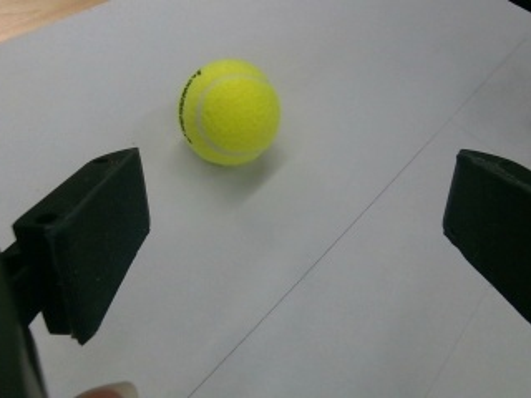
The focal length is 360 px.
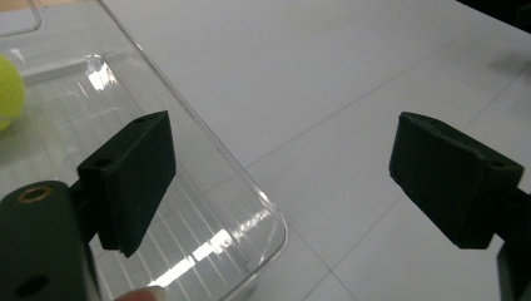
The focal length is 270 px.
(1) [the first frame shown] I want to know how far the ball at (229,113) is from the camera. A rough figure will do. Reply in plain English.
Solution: The photo places the ball at (229,113) at a depth of 21 centimetres.
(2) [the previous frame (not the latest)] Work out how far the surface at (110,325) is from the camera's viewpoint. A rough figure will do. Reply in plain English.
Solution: The distance between the lens and the surface at (110,325) is 19 centimetres.
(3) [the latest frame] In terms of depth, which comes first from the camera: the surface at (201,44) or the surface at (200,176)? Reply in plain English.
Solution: Of the two, the surface at (201,44) and the surface at (200,176), the one nearest the camera is the surface at (200,176).
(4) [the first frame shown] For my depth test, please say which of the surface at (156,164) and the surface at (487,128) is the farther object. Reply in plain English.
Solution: Between the surface at (156,164) and the surface at (487,128), the object deeper in the scene is the surface at (487,128).
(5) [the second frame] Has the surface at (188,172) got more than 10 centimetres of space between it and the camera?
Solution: Yes.
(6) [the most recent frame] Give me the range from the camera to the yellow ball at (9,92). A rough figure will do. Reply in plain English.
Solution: Judging by eye, the yellow ball at (9,92) is 18 centimetres from the camera.
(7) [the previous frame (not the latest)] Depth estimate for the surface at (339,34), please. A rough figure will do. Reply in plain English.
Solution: The z-distance from the camera to the surface at (339,34) is 35 centimetres.
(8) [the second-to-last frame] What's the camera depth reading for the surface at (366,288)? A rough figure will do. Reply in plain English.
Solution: Along the camera's viewing axis, the surface at (366,288) is 22 centimetres out.
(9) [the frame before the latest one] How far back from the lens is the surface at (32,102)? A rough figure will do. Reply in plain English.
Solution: The surface at (32,102) sits 26 centimetres from the camera.
